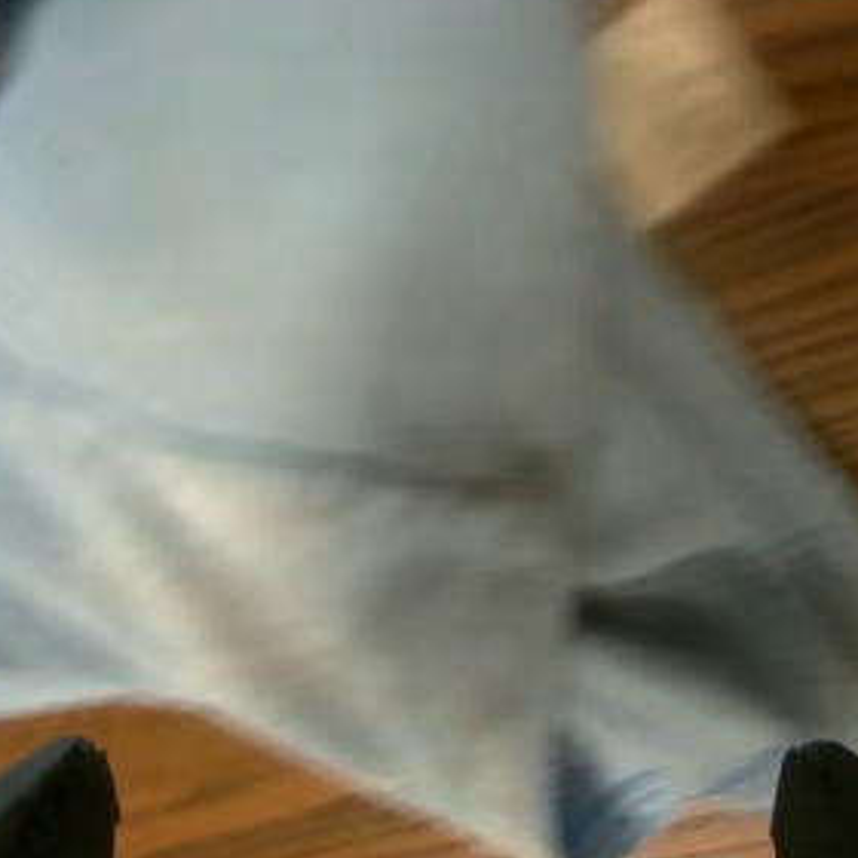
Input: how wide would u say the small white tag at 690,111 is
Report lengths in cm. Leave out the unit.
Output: 2.3
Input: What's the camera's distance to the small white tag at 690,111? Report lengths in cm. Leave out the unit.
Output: 14.1
